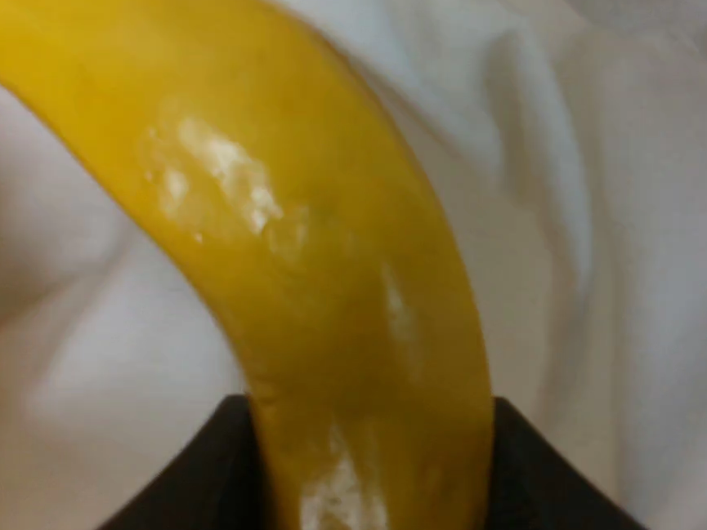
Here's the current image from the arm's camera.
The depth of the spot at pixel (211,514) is 3.3 inches.
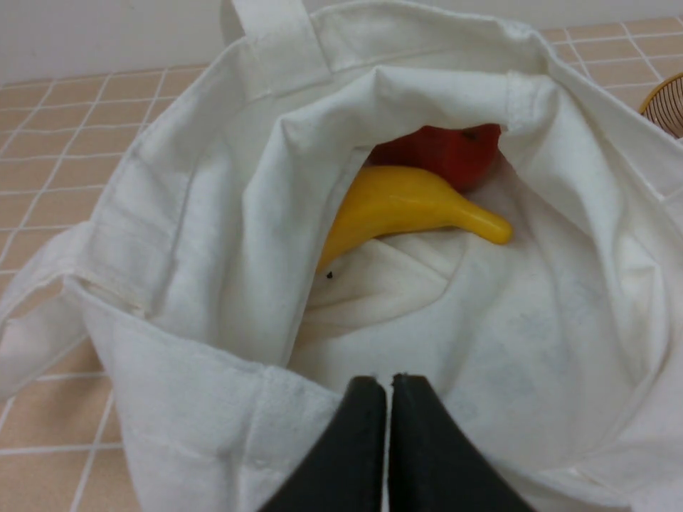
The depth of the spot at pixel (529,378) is 10.6 inches.
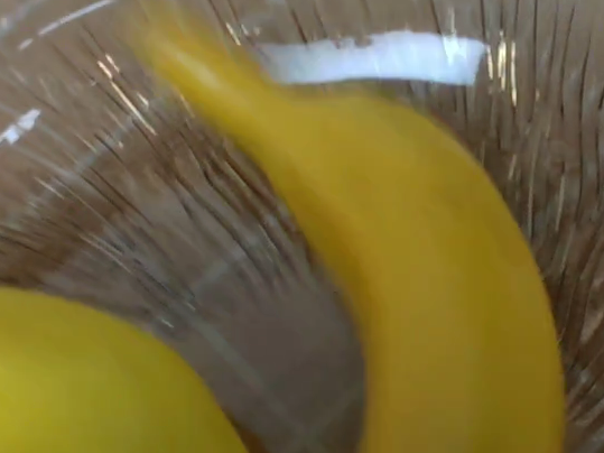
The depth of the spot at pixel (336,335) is 8.5 inches.
